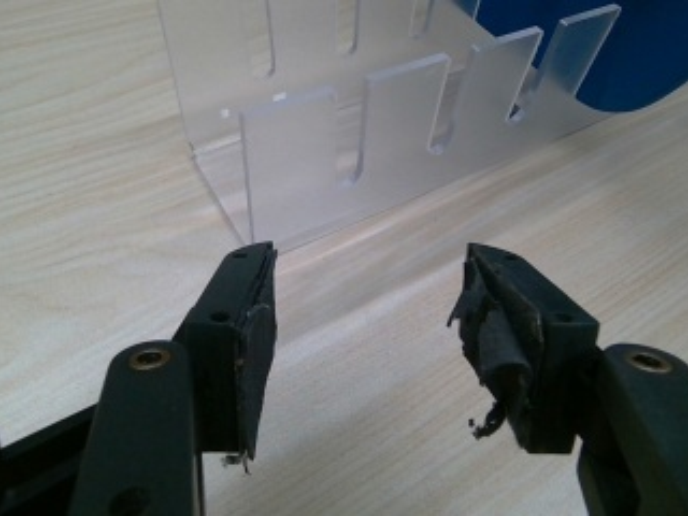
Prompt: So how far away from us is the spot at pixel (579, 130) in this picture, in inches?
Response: 9.1 inches

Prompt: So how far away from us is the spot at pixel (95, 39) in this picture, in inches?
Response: 9.5 inches

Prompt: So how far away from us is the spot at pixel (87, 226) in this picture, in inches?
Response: 6.8 inches

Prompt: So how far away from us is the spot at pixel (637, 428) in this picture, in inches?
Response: 2.3 inches

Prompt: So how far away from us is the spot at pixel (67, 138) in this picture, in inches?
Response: 7.8 inches

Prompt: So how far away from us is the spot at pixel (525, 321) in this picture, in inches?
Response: 3.1 inches

